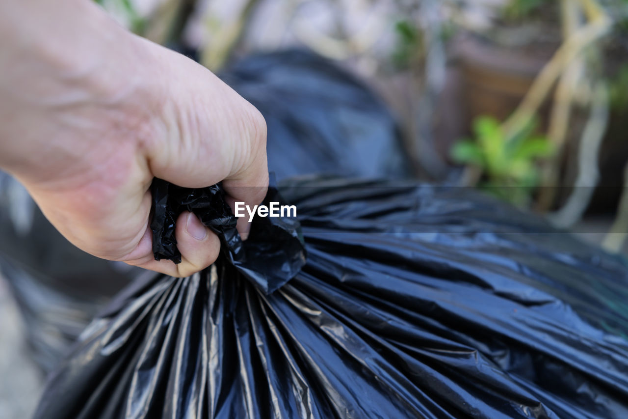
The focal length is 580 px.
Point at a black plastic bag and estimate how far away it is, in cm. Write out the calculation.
Position in the image: (318, 117)
Endpoints: (233, 64), (410, 174)
Apparent size = √((410 − 233)² + (174 − 64)²) = 208 px
True size ≈ 32.4 cm
Depth = focal length × true size ÷ apparent size = 580 × 32.4 ÷ 208 = 90.3 cm
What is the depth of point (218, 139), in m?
0.394
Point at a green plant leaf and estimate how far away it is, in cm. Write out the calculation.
Position in the image: (534, 148)
Endpoints: (513, 153), (553, 145)
Apparent size = √((553 − 513)² + (153 − 145)²) = 41 px
True size ≈ 8.2 cm
Depth = focal length × true size ÷ apparent size = 580 × 8.2 ÷ 41 = 116.0 cm
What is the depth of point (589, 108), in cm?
110.4
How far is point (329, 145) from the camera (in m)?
0.851
